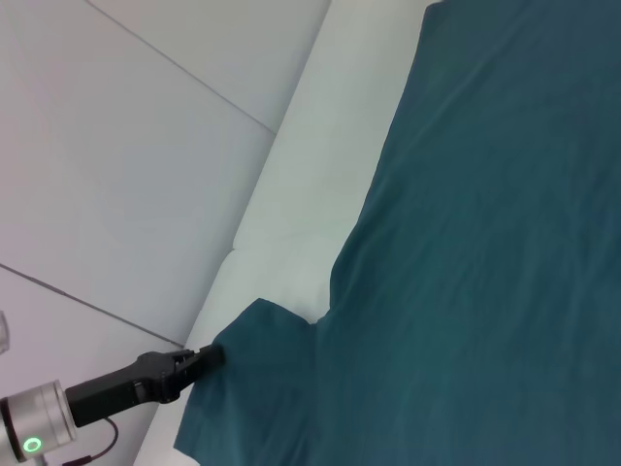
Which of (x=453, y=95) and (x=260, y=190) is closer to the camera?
(x=453, y=95)

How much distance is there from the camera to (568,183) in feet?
1.375

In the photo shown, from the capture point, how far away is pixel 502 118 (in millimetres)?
515

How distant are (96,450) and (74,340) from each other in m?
0.153

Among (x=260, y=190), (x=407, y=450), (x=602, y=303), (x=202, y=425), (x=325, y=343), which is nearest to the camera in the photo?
(x=602, y=303)

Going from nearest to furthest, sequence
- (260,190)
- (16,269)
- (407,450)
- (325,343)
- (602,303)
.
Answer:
1. (602,303)
2. (407,450)
3. (325,343)
4. (16,269)
5. (260,190)

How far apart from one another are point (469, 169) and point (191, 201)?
1.631 feet

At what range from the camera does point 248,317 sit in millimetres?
639

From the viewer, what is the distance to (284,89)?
1011 mm

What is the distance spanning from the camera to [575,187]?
1.348ft

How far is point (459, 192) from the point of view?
20.11 inches

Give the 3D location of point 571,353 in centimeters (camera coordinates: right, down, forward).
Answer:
(15.1, 7.1, 35.3)

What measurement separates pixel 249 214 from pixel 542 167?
529 millimetres

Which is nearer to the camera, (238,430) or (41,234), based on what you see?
(238,430)

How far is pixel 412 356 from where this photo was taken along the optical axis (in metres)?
0.459

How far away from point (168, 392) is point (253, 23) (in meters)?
0.653

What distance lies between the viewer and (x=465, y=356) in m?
0.416

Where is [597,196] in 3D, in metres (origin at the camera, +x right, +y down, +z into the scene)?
(0.186, -0.026, 0.393)

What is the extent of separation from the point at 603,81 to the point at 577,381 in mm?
230

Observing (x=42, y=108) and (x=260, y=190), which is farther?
(x=260, y=190)

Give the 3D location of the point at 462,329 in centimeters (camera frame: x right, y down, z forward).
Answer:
(10.7, 6.9, 43.1)

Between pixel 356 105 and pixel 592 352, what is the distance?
0.509 meters

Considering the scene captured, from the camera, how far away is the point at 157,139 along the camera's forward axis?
2.857ft
